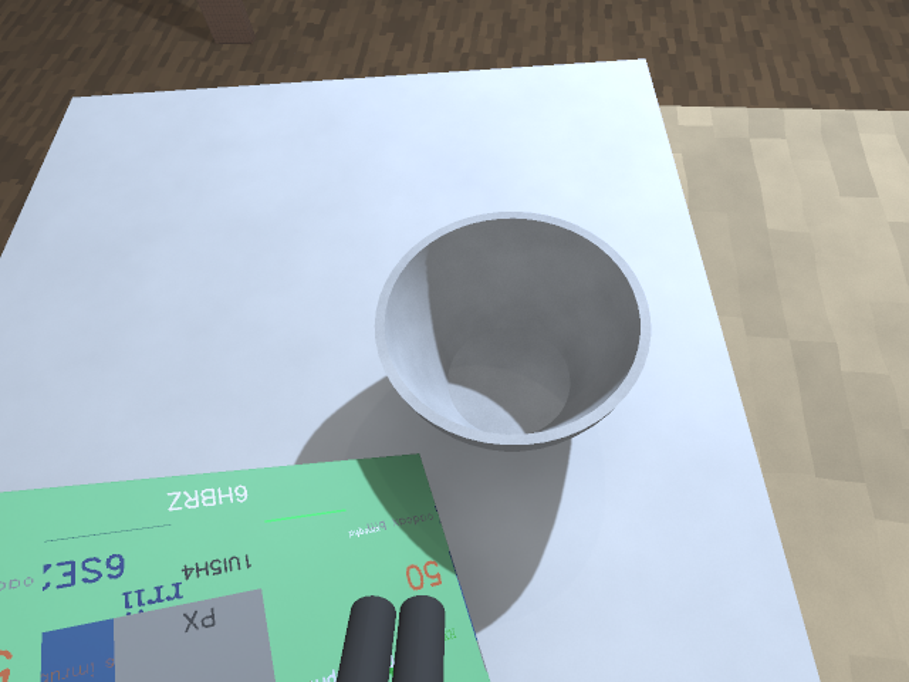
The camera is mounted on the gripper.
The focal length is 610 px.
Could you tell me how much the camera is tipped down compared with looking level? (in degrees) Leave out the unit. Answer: 59
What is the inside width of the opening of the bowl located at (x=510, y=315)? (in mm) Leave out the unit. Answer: 106
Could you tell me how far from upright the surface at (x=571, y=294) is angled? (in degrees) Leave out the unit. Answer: 22
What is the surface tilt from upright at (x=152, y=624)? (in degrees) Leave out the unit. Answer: 57
